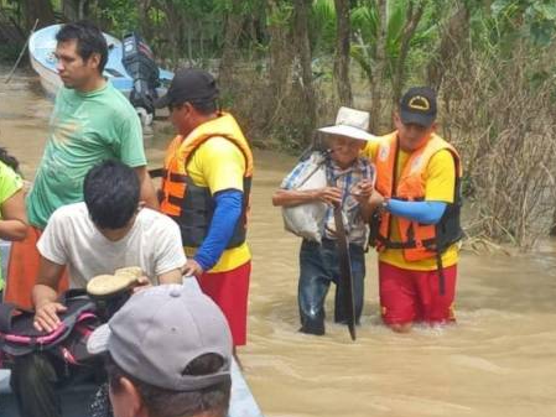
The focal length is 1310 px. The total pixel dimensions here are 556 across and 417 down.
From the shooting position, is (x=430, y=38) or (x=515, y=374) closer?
(x=515, y=374)

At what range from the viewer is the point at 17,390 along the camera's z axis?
4.24 metres

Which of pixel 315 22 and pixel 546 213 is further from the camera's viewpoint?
pixel 315 22

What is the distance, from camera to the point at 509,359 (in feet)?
23.7

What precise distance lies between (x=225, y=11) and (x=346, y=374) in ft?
28.2

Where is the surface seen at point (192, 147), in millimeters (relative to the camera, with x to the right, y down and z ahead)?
(-359, -255, 5496)

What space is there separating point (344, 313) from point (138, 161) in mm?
2550

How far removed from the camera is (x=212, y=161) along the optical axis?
17.7 ft

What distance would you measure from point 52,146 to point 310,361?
2238 millimetres

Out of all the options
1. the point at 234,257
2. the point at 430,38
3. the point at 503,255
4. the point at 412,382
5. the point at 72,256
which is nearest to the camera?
the point at 72,256

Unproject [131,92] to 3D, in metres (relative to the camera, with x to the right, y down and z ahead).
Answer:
(-1.80, -1.43, 16.10)

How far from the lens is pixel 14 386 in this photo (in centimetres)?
427

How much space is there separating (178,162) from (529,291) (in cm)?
404

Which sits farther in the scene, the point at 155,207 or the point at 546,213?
the point at 546,213

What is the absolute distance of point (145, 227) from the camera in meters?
4.53

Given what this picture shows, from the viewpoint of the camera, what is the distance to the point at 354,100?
15.3 metres

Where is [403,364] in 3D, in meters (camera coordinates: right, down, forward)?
(0.66, 0.83, 6.92)

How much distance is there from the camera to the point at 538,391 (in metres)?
6.66

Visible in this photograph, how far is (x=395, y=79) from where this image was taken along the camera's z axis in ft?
42.6

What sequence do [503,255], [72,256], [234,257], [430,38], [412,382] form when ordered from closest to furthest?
[72,256]
[234,257]
[412,382]
[503,255]
[430,38]

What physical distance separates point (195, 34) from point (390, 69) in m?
4.80

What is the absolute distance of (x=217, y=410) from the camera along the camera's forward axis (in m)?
2.17

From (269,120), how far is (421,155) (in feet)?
26.7
